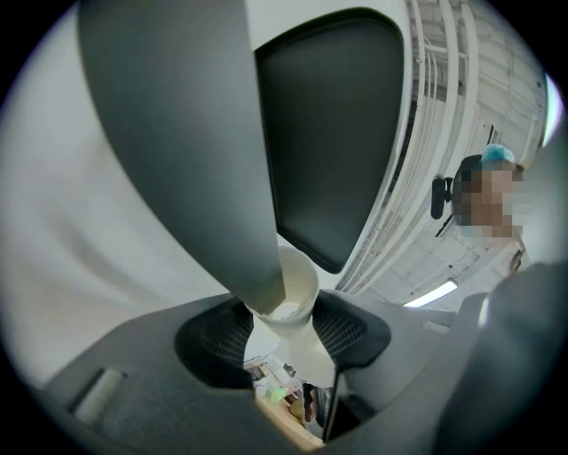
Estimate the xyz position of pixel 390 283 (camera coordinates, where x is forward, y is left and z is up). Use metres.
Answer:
(2.318, -2.316, -1.221)

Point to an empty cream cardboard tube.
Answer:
[292,285]

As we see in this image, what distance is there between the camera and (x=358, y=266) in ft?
7.440

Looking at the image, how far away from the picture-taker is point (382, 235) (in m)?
1.704

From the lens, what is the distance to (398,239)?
143.8 cm

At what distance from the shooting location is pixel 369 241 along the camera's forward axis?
184.9 cm

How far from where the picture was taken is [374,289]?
2.805 meters

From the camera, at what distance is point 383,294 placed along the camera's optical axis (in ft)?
8.622

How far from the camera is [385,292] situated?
256.0cm

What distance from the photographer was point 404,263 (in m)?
1.886

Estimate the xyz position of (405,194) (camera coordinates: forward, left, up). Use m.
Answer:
(1.197, -1.383, 0.371)
